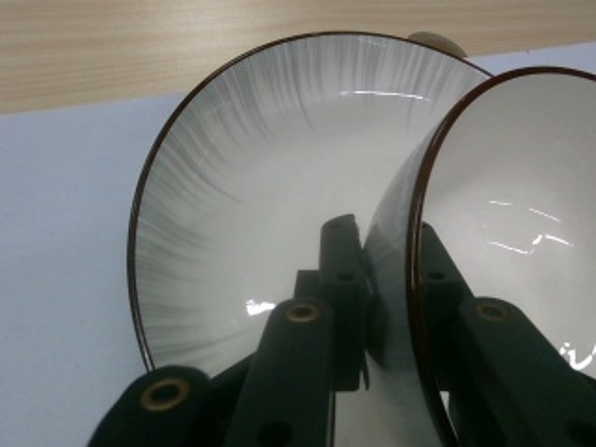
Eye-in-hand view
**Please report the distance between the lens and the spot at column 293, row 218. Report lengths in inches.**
5.8 in.

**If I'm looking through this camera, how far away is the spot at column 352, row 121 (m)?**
0.168 m.

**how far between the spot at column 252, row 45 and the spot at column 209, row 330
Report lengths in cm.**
16.5 cm.

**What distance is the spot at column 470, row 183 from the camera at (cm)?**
11.5 cm.

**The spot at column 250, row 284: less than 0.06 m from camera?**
No.

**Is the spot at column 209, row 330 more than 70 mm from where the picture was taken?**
Yes.

